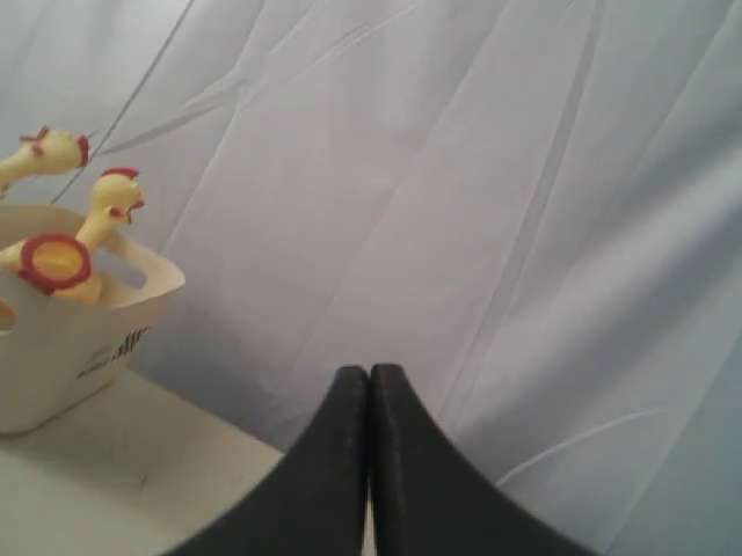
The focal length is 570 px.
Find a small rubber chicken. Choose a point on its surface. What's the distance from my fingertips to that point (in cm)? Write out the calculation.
Where the fingertips would meet: at (366, 405), depth ≈ 12.0 cm
Small rubber chicken: at (52, 151), depth ≈ 65.0 cm
Ahead = object depth − fingertip depth = 65.0 − 12.0 = 53.0 cm
Right of the fingertips ≈ -35.6 cm
Down from the fingertips ≈ -14.8 cm
Straight-line distance = √(ahead² + right² + down²) = √(53.0² + (-35.6)² + (-14.8)²) = 65.5 cm
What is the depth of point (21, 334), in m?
0.454
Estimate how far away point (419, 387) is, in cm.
81.7
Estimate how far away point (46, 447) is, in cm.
50.5
